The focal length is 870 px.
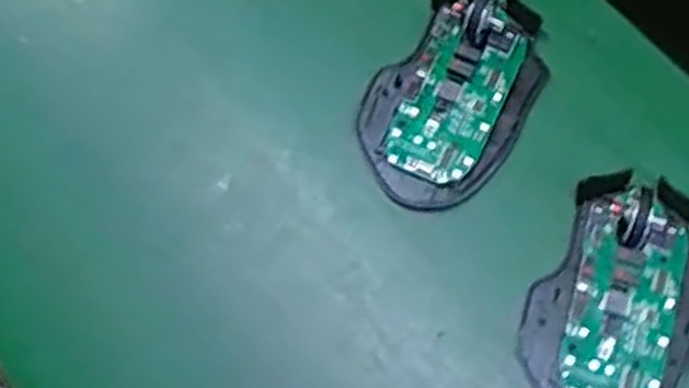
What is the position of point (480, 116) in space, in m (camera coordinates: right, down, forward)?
(0.065, -0.037, 0.410)

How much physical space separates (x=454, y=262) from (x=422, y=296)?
2.1 centimetres

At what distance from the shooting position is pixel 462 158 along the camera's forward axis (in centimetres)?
40.3

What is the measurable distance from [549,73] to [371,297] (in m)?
0.140

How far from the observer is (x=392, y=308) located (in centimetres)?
39.4

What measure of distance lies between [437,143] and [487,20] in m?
0.066

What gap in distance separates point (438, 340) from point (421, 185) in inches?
2.82

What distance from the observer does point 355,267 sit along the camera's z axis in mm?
401

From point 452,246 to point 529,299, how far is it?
43 mm

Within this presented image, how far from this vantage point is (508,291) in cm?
38.6

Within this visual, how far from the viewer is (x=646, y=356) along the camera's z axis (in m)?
0.362

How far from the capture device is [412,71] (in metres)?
0.422

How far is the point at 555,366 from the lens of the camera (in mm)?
370

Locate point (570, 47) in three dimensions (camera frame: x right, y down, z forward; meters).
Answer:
(0.114, -0.074, 0.424)

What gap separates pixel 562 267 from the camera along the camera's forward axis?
385mm

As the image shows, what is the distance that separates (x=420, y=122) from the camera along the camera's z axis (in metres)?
0.411

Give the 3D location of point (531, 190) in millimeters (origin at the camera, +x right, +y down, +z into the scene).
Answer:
(88, -2, 400)
